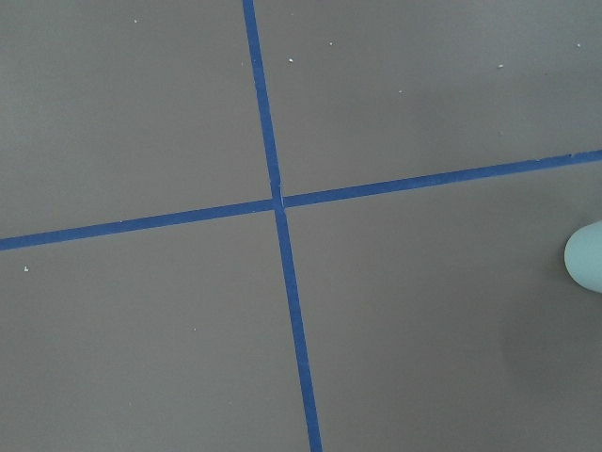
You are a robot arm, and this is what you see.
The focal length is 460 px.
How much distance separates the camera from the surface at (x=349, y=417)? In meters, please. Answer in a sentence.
The distance between the camera and the surface at (x=349, y=417) comes out to 0.385 meters.
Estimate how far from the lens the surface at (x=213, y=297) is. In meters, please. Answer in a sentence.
The surface at (x=213, y=297) has a depth from the camera of 0.388 meters.
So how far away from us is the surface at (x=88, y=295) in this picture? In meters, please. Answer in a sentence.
The surface at (x=88, y=295) is at a depth of 0.386 meters.
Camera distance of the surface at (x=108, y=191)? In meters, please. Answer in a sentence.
The surface at (x=108, y=191) is at a depth of 0.392 meters.
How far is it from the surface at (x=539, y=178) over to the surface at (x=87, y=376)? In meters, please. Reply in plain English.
Straight-line distance, the surface at (x=539, y=178) to the surface at (x=87, y=376): 0.421 meters.
